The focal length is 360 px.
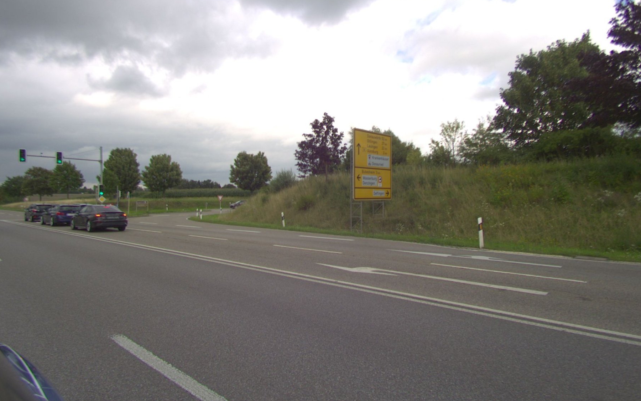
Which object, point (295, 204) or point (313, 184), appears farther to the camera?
point (313, 184)

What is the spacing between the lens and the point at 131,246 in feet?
40.7

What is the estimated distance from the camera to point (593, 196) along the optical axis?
1549 cm

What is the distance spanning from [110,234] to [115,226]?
0.44 metres

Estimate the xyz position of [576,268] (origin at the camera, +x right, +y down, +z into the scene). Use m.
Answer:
(5.96, 1.55, 8.44)

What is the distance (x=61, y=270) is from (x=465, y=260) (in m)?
9.89

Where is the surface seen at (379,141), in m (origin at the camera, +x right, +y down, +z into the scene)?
(3.48, -3.40, 21.19)

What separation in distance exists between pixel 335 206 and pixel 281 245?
12692mm

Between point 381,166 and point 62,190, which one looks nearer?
point 381,166

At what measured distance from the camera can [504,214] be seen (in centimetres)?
1709

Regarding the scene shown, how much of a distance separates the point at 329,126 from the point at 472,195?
47.1ft

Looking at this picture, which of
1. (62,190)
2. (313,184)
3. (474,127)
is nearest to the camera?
(474,127)

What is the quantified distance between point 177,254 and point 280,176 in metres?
26.4

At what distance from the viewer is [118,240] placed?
14904 millimetres

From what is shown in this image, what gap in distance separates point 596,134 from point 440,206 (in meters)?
11.0

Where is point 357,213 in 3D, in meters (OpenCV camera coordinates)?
(2.35, 0.80, 22.90)

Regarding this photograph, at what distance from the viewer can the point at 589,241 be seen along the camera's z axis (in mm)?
13320

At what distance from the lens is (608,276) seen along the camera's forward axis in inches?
300

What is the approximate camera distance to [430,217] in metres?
19.4

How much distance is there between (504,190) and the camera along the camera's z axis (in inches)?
735

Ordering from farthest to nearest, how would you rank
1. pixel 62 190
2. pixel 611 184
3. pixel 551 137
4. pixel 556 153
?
1. pixel 62 190
2. pixel 556 153
3. pixel 551 137
4. pixel 611 184

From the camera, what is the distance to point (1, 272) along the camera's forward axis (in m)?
7.53
